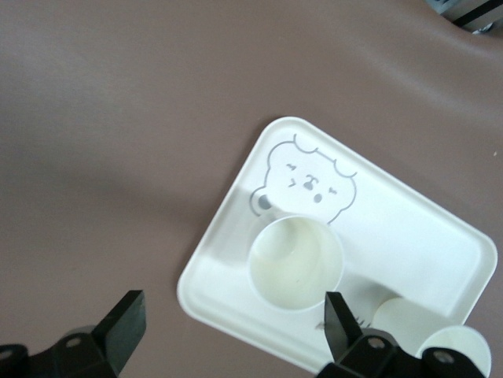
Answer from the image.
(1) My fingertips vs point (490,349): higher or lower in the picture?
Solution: Higher.
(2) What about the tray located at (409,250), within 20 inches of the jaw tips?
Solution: Yes.
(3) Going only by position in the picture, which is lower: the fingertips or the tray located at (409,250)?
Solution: The fingertips.
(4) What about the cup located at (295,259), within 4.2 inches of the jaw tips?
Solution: No.
